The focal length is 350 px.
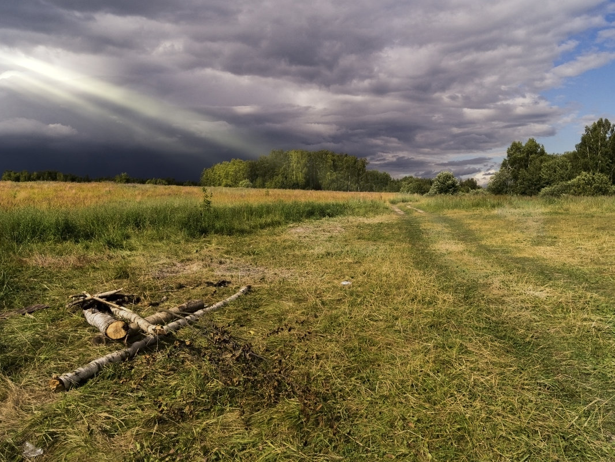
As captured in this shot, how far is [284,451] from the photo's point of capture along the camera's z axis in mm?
2502

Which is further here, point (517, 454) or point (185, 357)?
point (185, 357)

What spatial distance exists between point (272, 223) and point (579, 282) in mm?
12378

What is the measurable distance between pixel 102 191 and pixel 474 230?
921 inches

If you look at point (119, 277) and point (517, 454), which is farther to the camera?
point (119, 277)

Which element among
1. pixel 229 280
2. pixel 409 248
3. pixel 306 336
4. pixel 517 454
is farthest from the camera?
pixel 409 248

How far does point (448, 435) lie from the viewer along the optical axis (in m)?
2.63

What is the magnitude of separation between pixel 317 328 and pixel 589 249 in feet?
26.9

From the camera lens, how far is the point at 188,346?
3.97 meters

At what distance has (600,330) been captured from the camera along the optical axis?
14.0 ft

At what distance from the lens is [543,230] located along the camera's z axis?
12736 millimetres

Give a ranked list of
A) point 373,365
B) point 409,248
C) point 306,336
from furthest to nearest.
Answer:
point 409,248
point 306,336
point 373,365

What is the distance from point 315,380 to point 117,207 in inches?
508

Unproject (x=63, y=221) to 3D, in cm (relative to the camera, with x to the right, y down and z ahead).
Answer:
(-747, -29, 1064)

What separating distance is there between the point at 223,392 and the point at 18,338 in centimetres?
286

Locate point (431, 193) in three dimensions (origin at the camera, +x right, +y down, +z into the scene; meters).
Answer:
(15.27, -4.64, 42.49)

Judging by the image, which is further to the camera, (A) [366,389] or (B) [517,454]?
(A) [366,389]

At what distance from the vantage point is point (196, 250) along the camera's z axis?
10.1 meters

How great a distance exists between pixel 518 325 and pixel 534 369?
1211mm

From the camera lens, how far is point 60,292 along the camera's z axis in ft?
19.8

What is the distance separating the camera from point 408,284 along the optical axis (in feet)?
20.4

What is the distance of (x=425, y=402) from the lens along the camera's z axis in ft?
9.84

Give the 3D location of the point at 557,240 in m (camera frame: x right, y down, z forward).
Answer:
(7.54, 0.29, 10.39)
